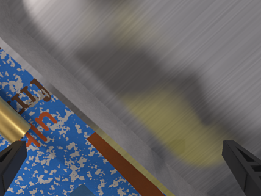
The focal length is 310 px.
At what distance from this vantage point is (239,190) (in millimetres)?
194

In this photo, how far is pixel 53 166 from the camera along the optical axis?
0.185 meters

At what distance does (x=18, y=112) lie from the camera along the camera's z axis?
17.2cm

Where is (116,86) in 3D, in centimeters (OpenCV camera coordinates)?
(-0.7, -0.6, 16.8)

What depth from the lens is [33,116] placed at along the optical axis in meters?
0.173

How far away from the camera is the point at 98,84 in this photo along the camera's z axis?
0.167m

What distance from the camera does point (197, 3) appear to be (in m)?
0.156

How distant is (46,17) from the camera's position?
0.504 ft

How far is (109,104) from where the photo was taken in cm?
17.1

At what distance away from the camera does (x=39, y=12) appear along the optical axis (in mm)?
153

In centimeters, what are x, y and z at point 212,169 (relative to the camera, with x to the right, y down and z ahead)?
(5.0, 4.4, 18.9)

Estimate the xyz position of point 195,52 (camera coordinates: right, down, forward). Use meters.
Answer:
(0.035, -0.024, 0.164)

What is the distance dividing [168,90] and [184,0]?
0.047 m

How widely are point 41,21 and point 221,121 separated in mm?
112

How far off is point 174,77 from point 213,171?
65 mm
